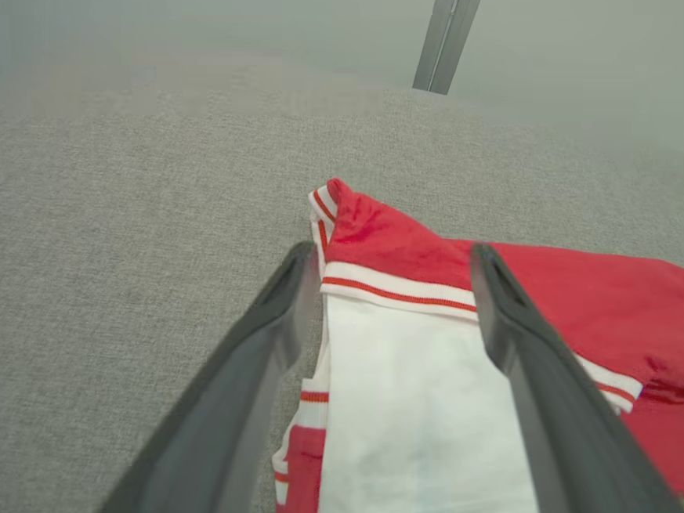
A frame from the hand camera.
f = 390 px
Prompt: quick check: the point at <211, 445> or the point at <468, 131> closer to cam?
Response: the point at <211, 445>

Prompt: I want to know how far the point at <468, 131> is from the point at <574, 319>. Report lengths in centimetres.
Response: 22.0 centimetres

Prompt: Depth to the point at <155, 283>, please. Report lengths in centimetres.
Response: 20.5 centimetres

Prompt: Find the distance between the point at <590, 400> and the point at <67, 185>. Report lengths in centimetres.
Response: 28.4 centimetres

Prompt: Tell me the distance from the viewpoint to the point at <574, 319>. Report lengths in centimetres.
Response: 20.2 centimetres

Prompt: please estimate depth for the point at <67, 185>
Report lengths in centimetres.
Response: 24.2 centimetres

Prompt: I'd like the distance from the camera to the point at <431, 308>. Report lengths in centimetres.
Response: 19.1 centimetres

